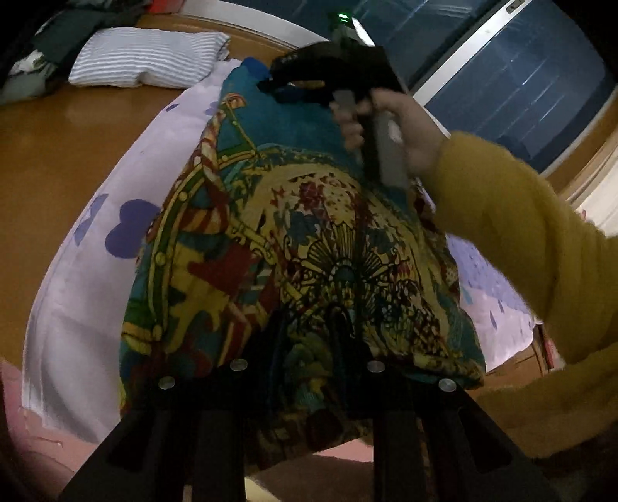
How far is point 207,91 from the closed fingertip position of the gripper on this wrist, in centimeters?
28.2

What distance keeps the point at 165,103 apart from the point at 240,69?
4.64 inches

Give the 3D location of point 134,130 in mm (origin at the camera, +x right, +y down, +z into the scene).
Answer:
(-158, -121, 150)

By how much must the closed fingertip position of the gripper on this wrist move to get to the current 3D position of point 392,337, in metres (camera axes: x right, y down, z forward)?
(0.059, 0.017, 0.019)

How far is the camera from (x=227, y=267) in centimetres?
12.4

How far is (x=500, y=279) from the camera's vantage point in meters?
0.427

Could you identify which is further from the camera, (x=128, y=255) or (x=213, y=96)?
(x=213, y=96)

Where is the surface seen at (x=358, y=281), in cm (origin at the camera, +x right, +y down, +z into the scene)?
(3.4, 1.3, 15.6)

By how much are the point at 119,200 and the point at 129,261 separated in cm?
4.9

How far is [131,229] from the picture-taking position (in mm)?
114

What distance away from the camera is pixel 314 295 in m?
0.139

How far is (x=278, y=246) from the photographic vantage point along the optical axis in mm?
145

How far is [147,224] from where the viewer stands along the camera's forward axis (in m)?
0.121

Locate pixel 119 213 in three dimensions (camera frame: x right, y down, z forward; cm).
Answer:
(-11.8, -3.1, 11.3)

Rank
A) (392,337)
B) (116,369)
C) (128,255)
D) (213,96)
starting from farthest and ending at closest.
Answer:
(213,96) → (392,337) → (128,255) → (116,369)

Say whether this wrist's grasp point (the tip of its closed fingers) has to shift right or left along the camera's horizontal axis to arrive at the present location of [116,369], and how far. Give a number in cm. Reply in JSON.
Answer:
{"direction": "left", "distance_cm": 9.2}

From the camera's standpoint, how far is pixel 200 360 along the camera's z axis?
0.313 ft

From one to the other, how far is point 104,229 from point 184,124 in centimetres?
12.9

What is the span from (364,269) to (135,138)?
0.223 meters

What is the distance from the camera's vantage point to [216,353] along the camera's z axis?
0.100 metres

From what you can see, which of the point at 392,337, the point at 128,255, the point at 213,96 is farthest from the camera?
the point at 213,96

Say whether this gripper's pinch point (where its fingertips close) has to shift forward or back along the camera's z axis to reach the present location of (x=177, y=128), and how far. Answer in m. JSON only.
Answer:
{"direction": "forward", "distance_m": 0.038}

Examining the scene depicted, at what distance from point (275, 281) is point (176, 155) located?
129 mm

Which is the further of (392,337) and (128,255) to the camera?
(392,337)

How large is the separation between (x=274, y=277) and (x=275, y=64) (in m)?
0.227

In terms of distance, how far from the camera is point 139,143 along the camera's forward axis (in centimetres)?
14.3

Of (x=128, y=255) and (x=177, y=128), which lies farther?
(x=177, y=128)
